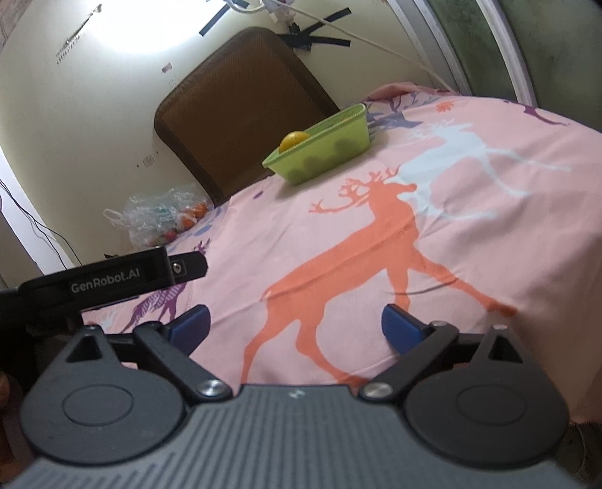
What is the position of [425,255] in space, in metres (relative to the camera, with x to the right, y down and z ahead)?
(0.086, 0.009, 0.168)

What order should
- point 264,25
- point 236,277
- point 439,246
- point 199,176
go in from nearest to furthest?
point 439,246 → point 236,277 → point 264,25 → point 199,176

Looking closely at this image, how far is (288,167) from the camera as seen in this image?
392 mm

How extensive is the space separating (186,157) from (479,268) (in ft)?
2.301

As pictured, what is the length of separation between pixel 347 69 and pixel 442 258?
591mm

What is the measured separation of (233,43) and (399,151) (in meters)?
0.503

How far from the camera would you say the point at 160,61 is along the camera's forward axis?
555 mm

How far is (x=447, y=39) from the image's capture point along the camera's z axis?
0.439 m

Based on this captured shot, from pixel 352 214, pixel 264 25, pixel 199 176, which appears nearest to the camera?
pixel 352 214

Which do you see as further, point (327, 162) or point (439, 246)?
point (327, 162)

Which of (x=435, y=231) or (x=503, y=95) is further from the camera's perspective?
(x=503, y=95)

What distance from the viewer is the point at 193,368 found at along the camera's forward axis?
0.064 metres

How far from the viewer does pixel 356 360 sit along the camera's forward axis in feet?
0.465

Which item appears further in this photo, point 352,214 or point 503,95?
point 503,95

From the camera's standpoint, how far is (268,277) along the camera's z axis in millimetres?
249

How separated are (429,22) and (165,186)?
81.2 centimetres

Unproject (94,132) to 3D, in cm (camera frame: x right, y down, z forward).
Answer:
(-59.4, -32.2, 63.4)

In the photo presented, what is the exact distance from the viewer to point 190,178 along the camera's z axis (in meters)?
0.710

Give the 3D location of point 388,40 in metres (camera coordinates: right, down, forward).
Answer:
(0.232, -0.489, 0.528)

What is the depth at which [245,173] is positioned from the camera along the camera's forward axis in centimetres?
68.4

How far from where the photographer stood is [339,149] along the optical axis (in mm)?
367

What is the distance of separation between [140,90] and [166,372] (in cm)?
77.8

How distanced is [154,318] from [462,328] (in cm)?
33.4
